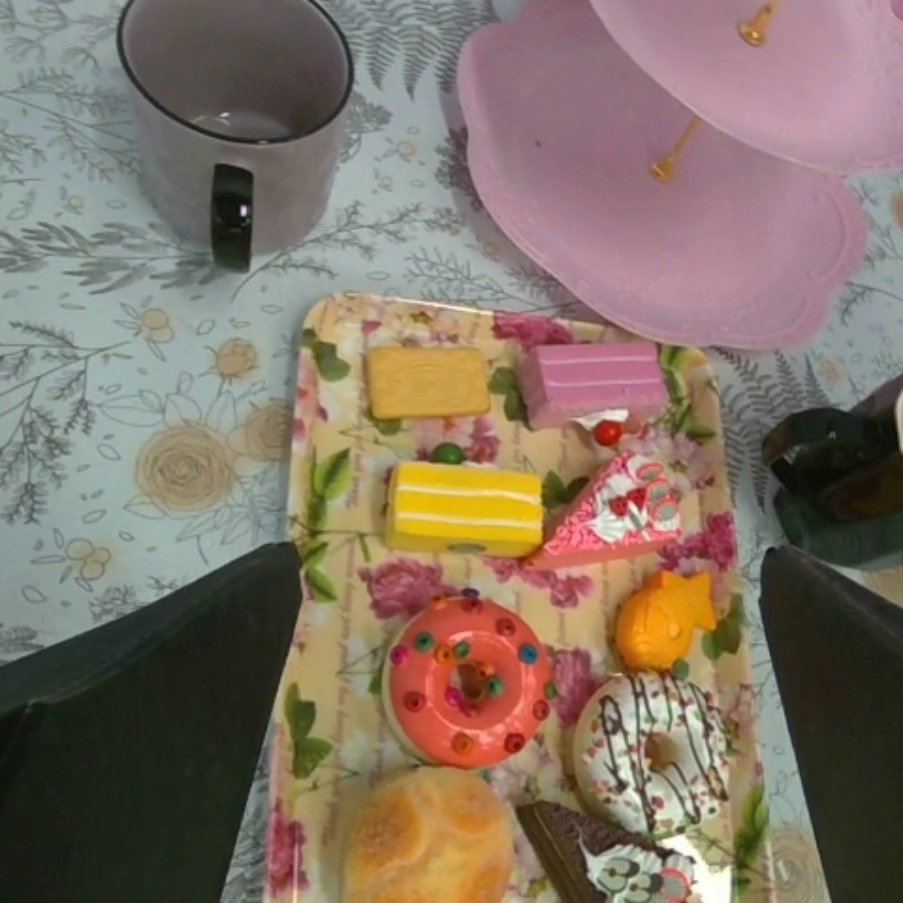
Operator: The arm sets a ruler down so it separates the orange fish at x=665, y=610 from the red donut at x=471, y=691. Which side of the ruler is the orange fish at x=665, y=610 on in the image, right or left?
Robot: right
Operator: If this photo were rotated 90 degrees counterclockwise, would the orange fish at x=665, y=610 be above or below the red donut at x=471, y=691?
Robot: above
